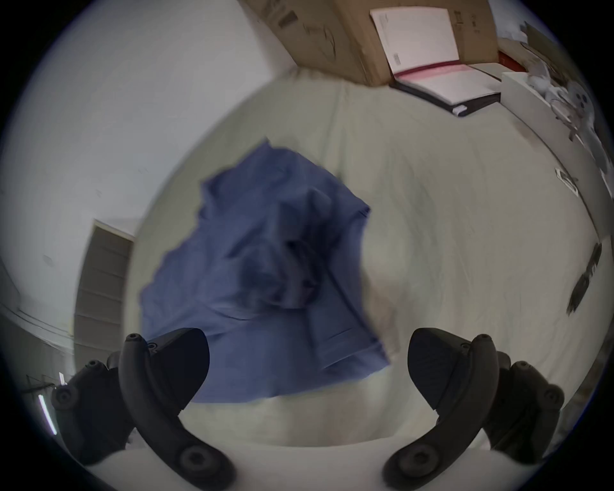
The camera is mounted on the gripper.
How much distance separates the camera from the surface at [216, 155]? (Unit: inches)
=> About 14.8 in.
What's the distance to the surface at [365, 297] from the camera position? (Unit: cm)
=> Estimated at 14.0 cm.
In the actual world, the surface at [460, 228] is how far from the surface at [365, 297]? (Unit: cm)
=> It's about 10.4 cm.
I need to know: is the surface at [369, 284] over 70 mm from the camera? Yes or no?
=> yes
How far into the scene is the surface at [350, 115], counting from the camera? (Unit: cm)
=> About 22.1 cm from the camera.
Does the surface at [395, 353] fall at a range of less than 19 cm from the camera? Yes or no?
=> yes
